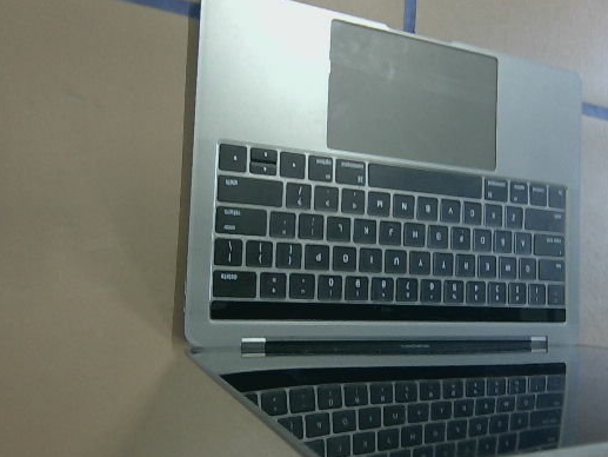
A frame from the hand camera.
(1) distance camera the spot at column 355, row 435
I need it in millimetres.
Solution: Approximately 185 millimetres.
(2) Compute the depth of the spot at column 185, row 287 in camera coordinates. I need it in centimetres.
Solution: Approximately 31.3 centimetres.
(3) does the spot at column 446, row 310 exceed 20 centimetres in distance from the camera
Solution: Yes.
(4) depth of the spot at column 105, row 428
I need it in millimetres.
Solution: Approximately 299 millimetres.
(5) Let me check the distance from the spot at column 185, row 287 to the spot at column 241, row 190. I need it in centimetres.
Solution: Approximately 6.6 centimetres.
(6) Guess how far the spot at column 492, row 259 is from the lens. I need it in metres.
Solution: Approximately 0.395 metres.
